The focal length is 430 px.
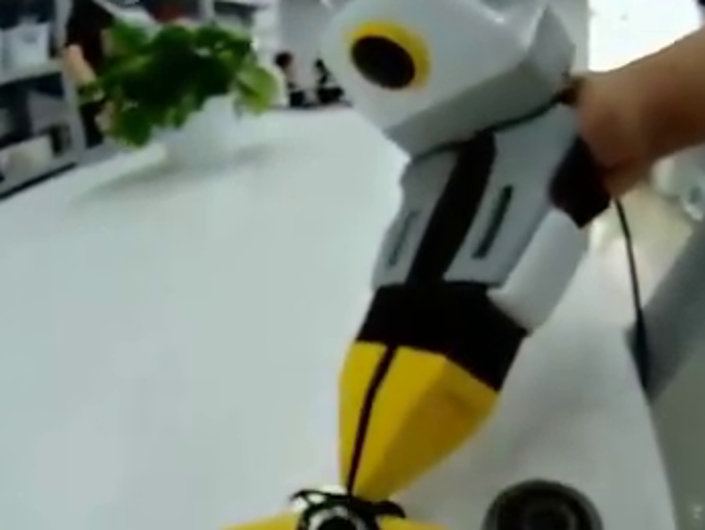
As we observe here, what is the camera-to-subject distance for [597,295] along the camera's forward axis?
0.276m

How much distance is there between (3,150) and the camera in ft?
5.469

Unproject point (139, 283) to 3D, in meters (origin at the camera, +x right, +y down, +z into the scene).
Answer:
(-0.173, 0.012, 0.325)

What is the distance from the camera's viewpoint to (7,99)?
184.1cm

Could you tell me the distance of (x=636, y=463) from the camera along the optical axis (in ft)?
0.477

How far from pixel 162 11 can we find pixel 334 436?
11.621ft

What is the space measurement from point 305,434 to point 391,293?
0.078 m

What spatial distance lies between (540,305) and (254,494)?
12.4cm

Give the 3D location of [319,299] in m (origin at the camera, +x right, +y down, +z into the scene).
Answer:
(-0.021, 0.023, 0.285)

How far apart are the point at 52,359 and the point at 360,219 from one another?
300mm

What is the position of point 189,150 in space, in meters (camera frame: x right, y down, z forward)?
(-0.291, -0.213, 0.730)

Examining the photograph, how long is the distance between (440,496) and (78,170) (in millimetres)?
1240

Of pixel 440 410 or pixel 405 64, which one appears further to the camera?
pixel 405 64

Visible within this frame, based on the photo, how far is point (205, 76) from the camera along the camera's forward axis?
0.648 m

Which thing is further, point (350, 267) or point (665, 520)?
point (350, 267)

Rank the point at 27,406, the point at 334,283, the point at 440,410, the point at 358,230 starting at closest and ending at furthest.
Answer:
the point at 440,410 < the point at 27,406 < the point at 334,283 < the point at 358,230

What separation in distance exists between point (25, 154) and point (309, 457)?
2.490m

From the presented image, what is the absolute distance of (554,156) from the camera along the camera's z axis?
11.1 centimetres

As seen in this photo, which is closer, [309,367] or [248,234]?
[309,367]

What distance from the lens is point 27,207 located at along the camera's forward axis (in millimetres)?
709

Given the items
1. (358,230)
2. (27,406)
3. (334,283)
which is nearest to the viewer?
(27,406)

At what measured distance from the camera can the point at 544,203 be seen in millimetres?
107

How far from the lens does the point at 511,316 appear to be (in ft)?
0.350
